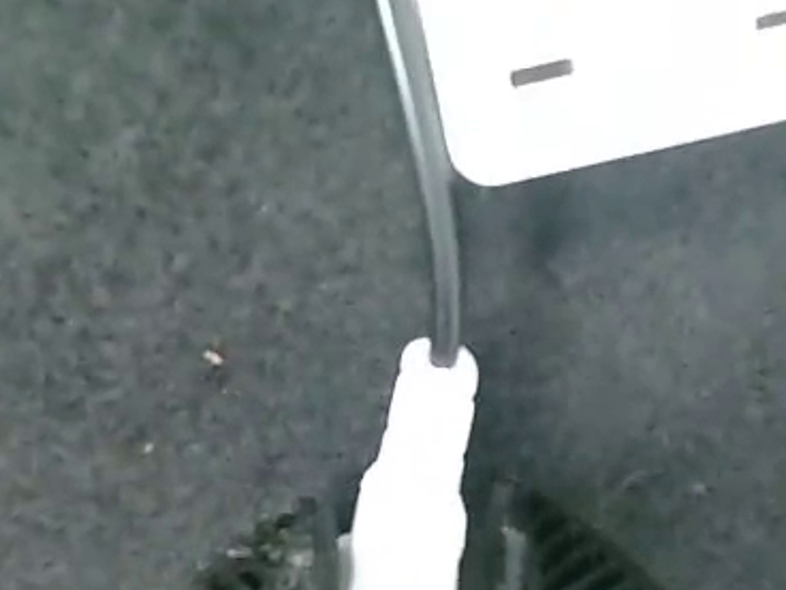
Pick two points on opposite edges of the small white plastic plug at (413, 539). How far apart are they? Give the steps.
Actual size ~ 1.6 cm
Opposite edges: (343, 538), (465, 541)
Size in pixels = sqrt((465 - 343)**2 + (541 - 538)**2) = 122 px
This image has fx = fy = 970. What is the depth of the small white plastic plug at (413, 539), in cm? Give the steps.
Depth = focal length * actual size / size in pixels = 970 * 1.6 / 122 = 12.7 cm
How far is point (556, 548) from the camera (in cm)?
11.4
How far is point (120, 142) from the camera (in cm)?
10.8
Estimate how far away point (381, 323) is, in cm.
11.7
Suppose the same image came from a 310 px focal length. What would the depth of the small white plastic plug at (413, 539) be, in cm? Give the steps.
Depth = focal length * actual size / size in pixels = 310 * 1.6 / 122 = 4.1 cm
